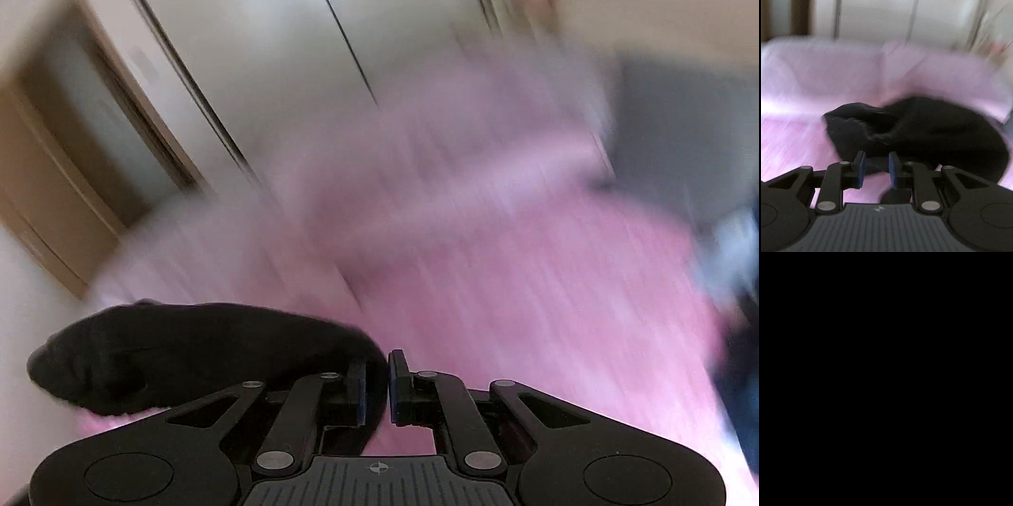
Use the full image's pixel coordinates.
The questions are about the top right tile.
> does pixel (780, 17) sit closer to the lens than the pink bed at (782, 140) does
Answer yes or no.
No.
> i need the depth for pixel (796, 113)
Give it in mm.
727 millimeters.
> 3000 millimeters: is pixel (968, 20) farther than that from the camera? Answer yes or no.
No.
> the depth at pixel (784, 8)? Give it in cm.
213.9 centimeters.
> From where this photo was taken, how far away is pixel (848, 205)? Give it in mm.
64 millimeters.
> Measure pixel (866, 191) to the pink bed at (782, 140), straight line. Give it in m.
0.415 meters.
